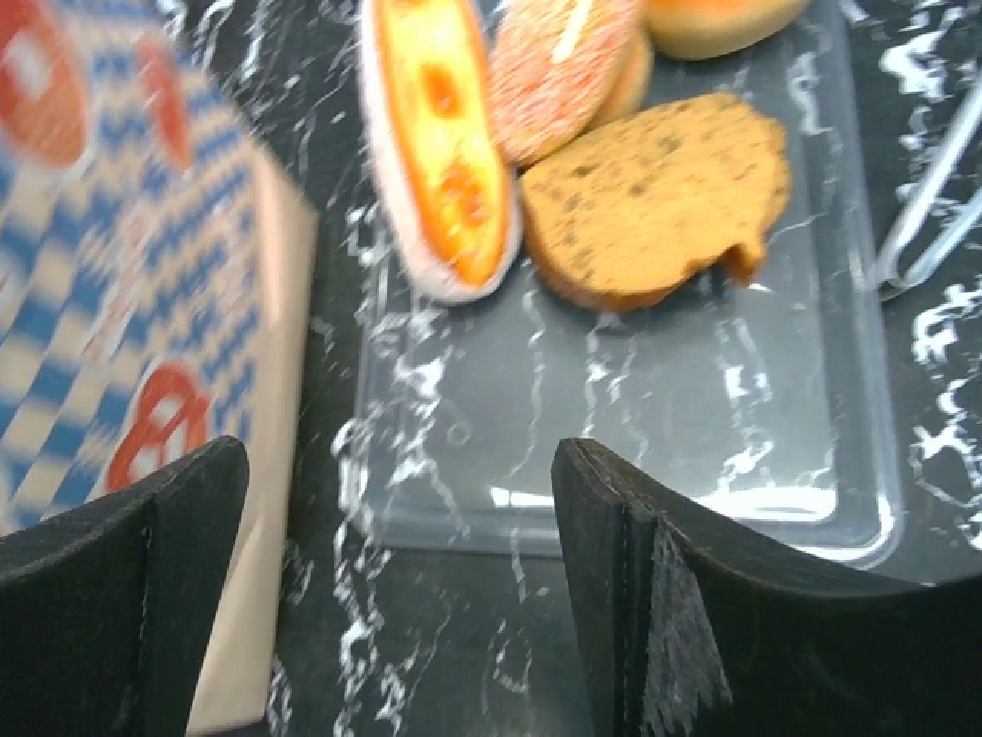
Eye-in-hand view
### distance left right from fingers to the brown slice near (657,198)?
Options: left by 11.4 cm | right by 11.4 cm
right by 11.4 cm

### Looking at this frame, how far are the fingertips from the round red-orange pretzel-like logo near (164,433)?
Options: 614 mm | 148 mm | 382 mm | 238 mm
148 mm

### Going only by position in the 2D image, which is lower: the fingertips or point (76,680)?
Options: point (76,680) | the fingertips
point (76,680)

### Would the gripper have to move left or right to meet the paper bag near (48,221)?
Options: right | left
left

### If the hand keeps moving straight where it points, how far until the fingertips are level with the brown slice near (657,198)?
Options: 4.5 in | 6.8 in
6.8 in

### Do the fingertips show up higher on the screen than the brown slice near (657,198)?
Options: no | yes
no

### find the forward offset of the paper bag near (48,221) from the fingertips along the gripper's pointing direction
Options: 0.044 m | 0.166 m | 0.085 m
0.085 m

